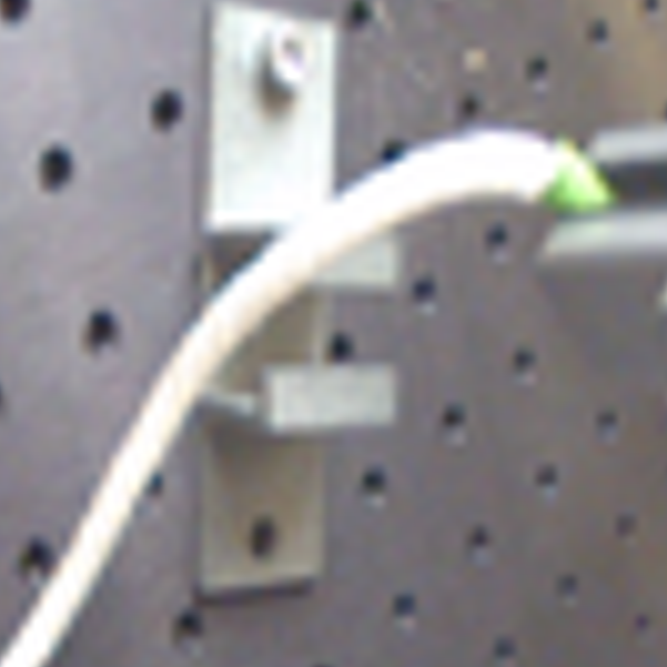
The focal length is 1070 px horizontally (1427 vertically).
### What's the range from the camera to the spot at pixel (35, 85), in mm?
Around 187 mm.

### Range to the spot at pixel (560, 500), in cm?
Around 26.9 cm.

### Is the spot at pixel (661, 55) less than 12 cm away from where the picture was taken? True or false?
False.

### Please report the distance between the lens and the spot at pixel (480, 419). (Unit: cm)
Around 25.2 cm.

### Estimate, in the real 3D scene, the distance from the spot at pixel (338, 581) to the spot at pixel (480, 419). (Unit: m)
Around 0.047 m.

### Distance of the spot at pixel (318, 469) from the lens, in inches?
Around 8.7 in.

